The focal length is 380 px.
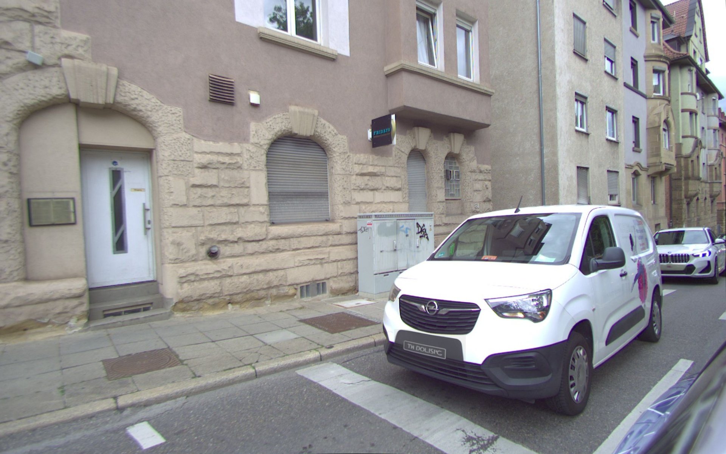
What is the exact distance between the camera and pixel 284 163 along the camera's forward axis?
7.43 meters

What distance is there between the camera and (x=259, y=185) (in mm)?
6804

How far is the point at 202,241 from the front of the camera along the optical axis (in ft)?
20.1

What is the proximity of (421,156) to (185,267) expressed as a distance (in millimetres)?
6509

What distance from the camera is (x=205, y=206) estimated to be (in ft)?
20.3

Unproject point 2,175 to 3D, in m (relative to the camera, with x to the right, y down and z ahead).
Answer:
(-4.38, -0.56, 4.62)

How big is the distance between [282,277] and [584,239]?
4990 mm

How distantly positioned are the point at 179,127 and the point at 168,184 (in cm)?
90

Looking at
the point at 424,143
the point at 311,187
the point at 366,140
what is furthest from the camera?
the point at 424,143

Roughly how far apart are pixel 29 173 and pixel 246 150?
9.75 ft

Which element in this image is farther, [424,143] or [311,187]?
[424,143]

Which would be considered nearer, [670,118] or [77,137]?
[77,137]

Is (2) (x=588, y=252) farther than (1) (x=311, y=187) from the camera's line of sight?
No

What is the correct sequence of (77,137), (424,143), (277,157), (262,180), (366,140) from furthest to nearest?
(424,143)
(366,140)
(277,157)
(262,180)
(77,137)

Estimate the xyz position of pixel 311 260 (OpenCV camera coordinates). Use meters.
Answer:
(-0.92, 0.71, 7.38)

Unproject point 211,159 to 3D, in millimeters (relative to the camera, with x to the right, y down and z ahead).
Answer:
(-2429, -1010, 6210)

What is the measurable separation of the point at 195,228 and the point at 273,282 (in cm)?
163

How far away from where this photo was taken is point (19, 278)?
4.71 metres

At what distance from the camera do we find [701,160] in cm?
3035

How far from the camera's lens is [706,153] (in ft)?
115

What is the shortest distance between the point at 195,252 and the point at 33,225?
6.65 feet

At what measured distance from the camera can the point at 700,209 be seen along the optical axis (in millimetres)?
32486

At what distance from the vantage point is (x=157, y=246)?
6.12 metres
